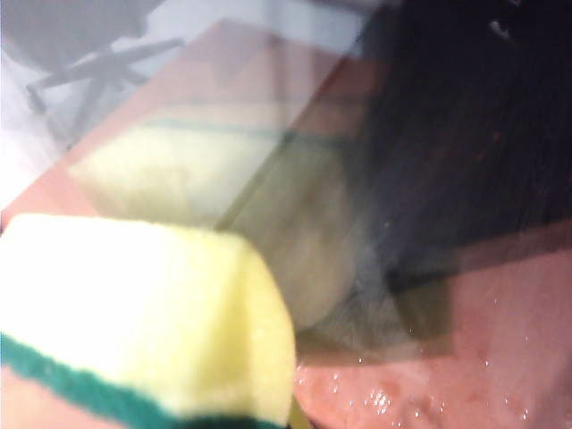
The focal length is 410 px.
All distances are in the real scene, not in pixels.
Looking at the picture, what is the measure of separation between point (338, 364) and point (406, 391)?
6.2 centimetres

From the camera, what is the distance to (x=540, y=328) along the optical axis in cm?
38.5

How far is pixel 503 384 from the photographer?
0.359m

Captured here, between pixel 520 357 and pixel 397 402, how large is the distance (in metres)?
0.122

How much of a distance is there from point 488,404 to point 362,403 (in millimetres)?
108

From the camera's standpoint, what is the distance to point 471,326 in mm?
388

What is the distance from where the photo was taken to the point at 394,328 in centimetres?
38.9

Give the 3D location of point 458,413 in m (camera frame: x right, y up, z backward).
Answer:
(0.142, -0.171, -0.348)

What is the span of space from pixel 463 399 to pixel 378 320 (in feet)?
0.314

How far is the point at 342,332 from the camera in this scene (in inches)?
15.31

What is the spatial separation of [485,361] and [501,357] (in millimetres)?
16

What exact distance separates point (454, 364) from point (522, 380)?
0.058 meters

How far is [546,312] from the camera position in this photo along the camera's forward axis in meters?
0.393

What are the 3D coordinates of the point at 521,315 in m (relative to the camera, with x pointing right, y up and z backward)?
(0.222, -0.098, -0.393)

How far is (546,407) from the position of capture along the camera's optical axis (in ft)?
1.137

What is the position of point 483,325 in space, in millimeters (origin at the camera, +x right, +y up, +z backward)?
(183, -107, -388)

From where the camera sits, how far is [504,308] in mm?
397

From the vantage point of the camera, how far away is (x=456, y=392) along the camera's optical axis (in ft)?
1.171
